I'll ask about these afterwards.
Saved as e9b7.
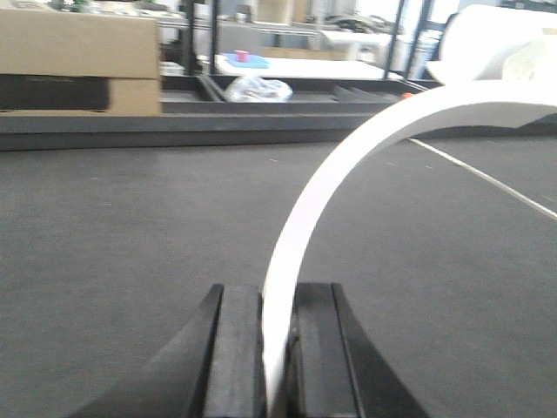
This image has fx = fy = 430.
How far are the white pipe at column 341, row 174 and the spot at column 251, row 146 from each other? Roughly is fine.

approx 98 centimetres

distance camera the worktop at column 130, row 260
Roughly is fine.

About 63 centimetres from the camera.

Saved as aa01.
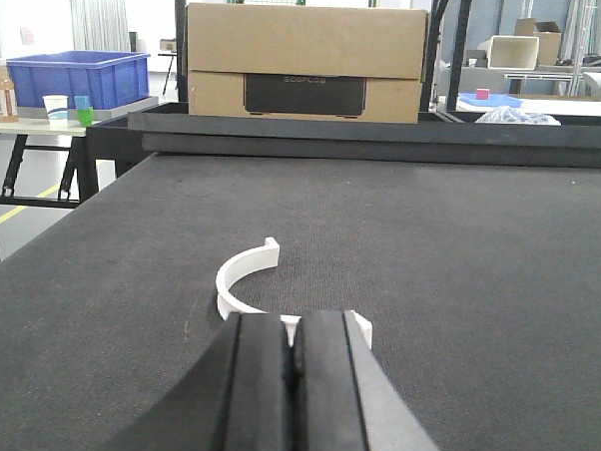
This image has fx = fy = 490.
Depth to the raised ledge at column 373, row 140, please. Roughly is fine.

Maybe 98 centimetres.

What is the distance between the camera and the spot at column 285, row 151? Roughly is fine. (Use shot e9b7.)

Looks like 109 centimetres.

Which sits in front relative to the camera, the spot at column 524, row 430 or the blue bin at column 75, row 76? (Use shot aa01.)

The spot at column 524, row 430, by the look of it.

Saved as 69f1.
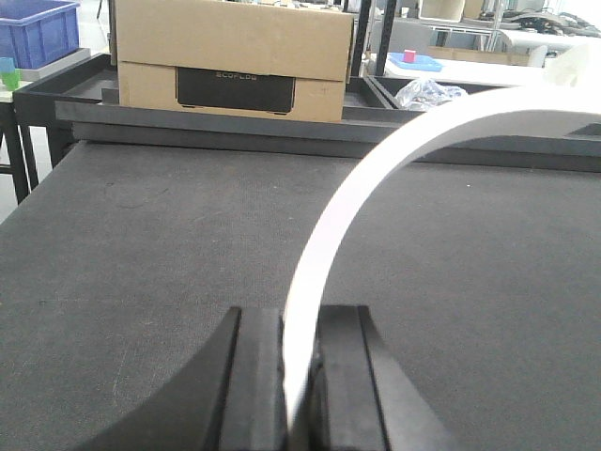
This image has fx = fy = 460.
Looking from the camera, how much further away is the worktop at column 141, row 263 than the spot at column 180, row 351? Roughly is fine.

I'd say 13 centimetres.

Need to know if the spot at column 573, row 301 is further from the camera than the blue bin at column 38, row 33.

No

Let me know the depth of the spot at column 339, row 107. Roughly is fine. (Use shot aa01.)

The depth is 98 centimetres.

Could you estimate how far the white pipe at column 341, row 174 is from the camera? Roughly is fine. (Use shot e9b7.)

About 12 centimetres.

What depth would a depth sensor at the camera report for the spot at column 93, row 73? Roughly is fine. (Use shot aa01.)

It's roughly 147 centimetres from the lens.

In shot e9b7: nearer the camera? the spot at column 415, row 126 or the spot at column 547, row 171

The nearer one is the spot at column 415, row 126.

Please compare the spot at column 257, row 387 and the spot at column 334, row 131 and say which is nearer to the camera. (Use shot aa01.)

The spot at column 257, row 387, it seems.

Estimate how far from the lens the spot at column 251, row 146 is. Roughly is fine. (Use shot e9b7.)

Approximately 110 centimetres.

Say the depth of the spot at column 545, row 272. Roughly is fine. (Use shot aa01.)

55 centimetres from the camera.

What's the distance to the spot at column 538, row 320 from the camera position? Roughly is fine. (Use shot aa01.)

It's roughly 46 centimetres from the lens.

